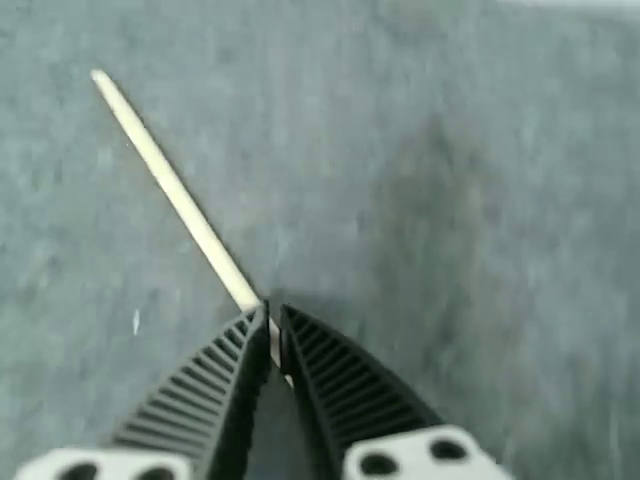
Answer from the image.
Prompt: Pixel 22,84 — depth?
Response: 5.7 inches

Prompt: Pixel 14,311 — depth?
Response: 4.9 inches

Prompt: Pixel 488,326 — depth?
Response: 5.2 inches

Prompt: Pixel 464,236 — depth?
Response: 5.5 inches

